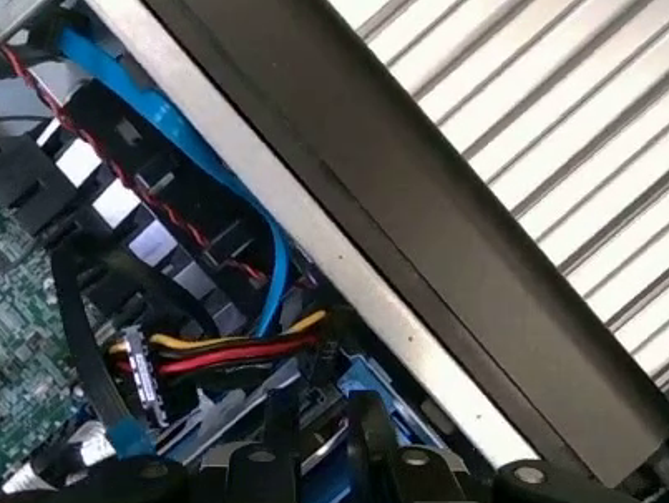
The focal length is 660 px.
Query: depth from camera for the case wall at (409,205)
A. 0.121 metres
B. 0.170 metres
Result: B
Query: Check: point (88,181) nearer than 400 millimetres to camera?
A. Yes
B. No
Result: A
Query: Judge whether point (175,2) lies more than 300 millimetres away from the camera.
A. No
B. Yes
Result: A
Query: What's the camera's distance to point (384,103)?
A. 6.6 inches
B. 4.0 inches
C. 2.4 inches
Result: A
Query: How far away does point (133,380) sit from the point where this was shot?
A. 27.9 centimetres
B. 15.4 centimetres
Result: B
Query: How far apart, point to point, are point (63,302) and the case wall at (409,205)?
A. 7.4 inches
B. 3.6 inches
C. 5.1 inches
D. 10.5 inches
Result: B
